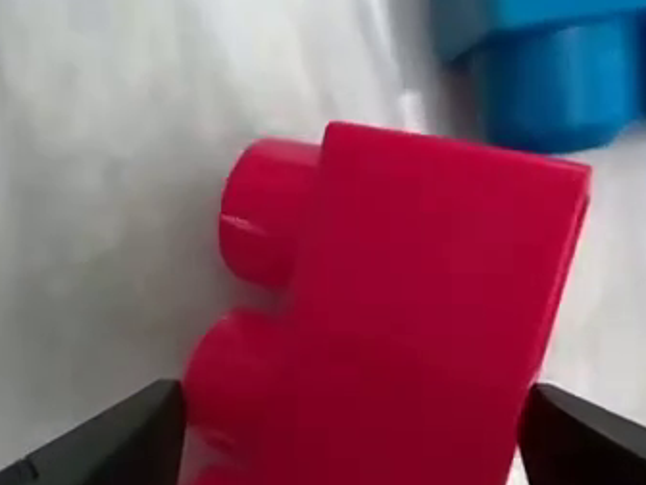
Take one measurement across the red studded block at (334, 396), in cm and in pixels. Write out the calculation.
Physical size ≈ 5.5 cm
Endpoints: (187, 365), (516, 436)
Size in pixels = √((516 − 187)² + (436 − 365)²) = 337 px
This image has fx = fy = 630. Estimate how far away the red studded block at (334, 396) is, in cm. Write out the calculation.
Distance = focal length × physical size / size in pixels = 630 × 5.5 / 337 = 10.3 cm
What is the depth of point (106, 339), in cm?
13.4
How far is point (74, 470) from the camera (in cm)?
7.1
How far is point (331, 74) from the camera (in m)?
0.129
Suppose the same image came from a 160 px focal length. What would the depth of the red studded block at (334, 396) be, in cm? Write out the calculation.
Distance = focal length × physical size / size in pixels = 160 × 5.5 / 337 = 2.6 cm
